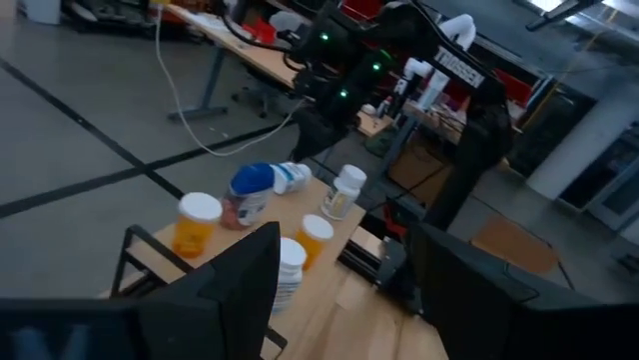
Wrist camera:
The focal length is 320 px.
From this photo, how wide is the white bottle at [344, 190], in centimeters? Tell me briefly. The white bottle at [344, 190] has a width of 4.7 centimeters.
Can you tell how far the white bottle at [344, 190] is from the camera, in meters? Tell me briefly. The depth of the white bottle at [344, 190] is 0.564 meters.
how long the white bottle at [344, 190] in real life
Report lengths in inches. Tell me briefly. Measured along its longest side, the white bottle at [344, 190] is about 3.9 inches.
